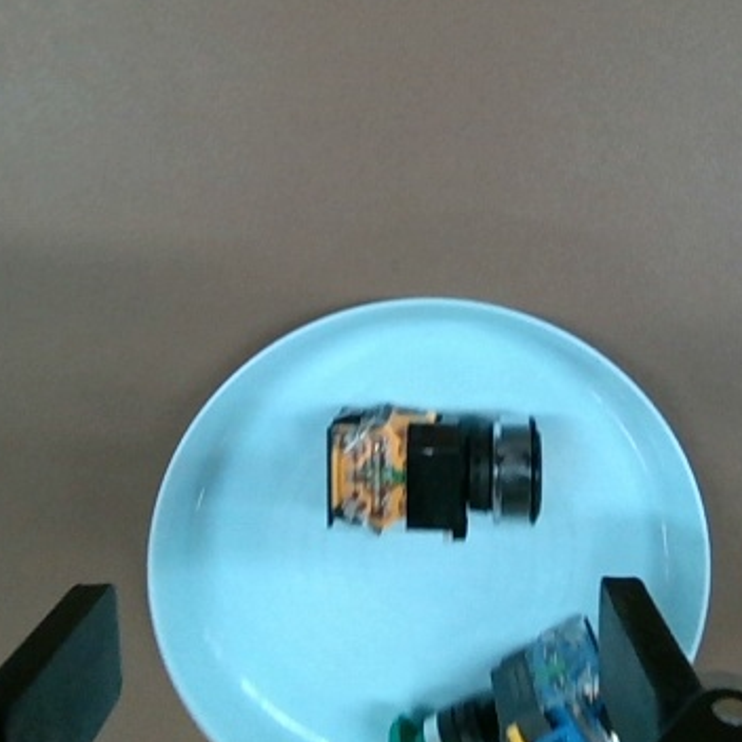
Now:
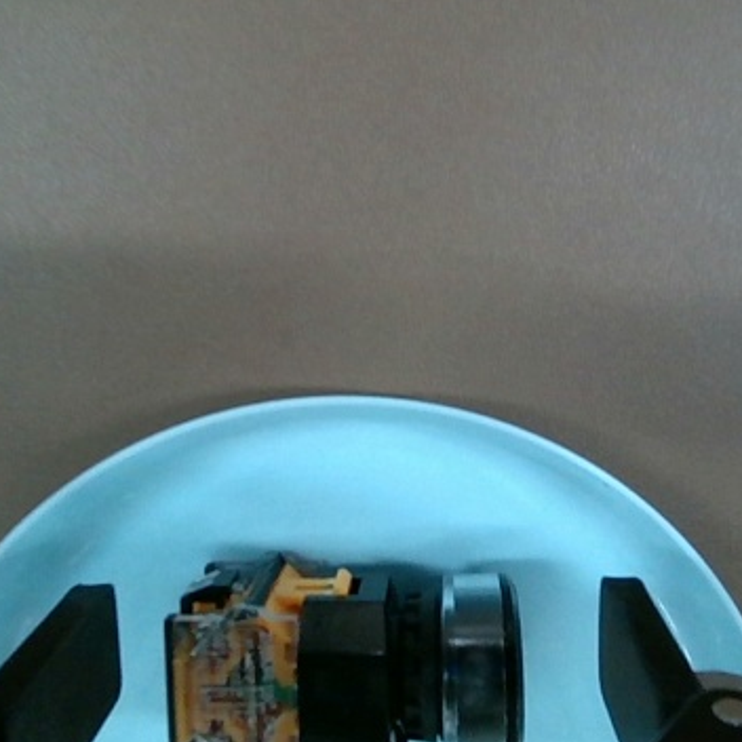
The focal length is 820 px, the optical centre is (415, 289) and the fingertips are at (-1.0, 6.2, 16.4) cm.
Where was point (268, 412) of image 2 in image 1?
[385, 309]
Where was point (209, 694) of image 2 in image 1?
[352, 474]
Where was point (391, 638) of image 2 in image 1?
[461, 447]
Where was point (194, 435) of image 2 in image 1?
[338, 323]
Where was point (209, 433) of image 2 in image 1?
[347, 322]
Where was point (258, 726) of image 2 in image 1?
[380, 494]
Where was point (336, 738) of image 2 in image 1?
[427, 502]
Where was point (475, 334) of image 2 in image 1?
[517, 266]
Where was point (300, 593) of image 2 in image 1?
[406, 419]
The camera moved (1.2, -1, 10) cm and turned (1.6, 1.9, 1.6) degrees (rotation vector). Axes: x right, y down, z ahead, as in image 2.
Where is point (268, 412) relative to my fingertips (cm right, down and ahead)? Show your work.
In image 1: (385, 309)
Lens distortion: small
With the camera's turn undone = (385, 309) rotated by (-1.6, -1.9, -1.6) degrees = (359, 333)
Parallax in x = 359 - 268 = 91 px
Pixels from centre = 359 - 415 = -56 px
Depth = (focal length × move right - pixels from centre × move ahead) / parallax = (820 × 1.2 - (-56) × 10) / 91 = (984 - (-560)) / 91 = 1544 / 91 = 17.0 cm
Right of the camera = (x - centre x) × depth / focal length = (268 - 415) × 17.0 / 820 = -3.0 cm
Down from the camera = (y - centre y) × depth / focal length = (412 - 289) × 17.0 / 820 = 2.5 cm
Offset = (right, down, depth) - fingertips = (-3.0, 2.5, 17.0) - (-1.0, 6.2, 16.4) = (-2.0, -3.7, 0.6) cm
Between the fingers? no
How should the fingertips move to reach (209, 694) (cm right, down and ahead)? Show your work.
In image 1: (352, 474)
Lens distortion: small
With the camera's turn undone = (352, 474) rotated by (-1.6, -1.9, -1.6) degrees = (330, 501)
Parallax in y = 501 - 694 = -193 px
Pixels from centre = 501 - 289 = 212 px
Depth = (focal length × move down - pixels from centre × move ahead) / parallax = (820 × (-1) - 212 × 10) / (-193) = (-820 - 2120) / (-193) = -2940 / (-193) = 15.2 cm
Right of the camera = (x - centre x) × depth / focal length = (209 - 415) × 15.2 / 820 = -3.8 cm
Down from the camera = (y - centre y) × depth / focal length = (694 - 289) × 15.2 / 820 = 7.5 cm
Offset = (right, down, depth) - fingertips = (-3.8, 7.5, 15.2) - (-1.0, 6.2, 16.4) = (-2.8, 1.3, -1.2) cm
Between the fingers? maybe
